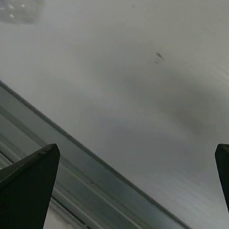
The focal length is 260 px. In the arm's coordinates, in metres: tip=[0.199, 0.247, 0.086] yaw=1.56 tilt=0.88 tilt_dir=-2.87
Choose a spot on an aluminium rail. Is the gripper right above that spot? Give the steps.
Aluminium rail: at (77, 163)
Spot straight below the gripper: (172, 134)
Error right in the picture ≈ -0.100 m
Error up in the picture ≈ -0.032 m
Picture right, in the arm's axes = (cos(yaw), sin(yaw)) = (cos(1.56), sin(1.56)) = (0.011, 1.000)
Picture up, in the arm's axes = (-sin(yaw), cos(yaw)) = (-1.000, 0.011)
Move = error right * picture right + error up * picture up = -0.100 * (0.011, 1.000) + (-0.032) * (-1.000, 0.011) = (0.031, -0.100) m
New position = tip + move = (0.199, 0.247) + (0.031, -0.100) = (0.230, 0.147) m
Length of the move = sqrt(0.031^2 + (-0.100)^2) = 0.105 m
Lined up (within 0.02 m)? 0.105 >= 0.02, so no
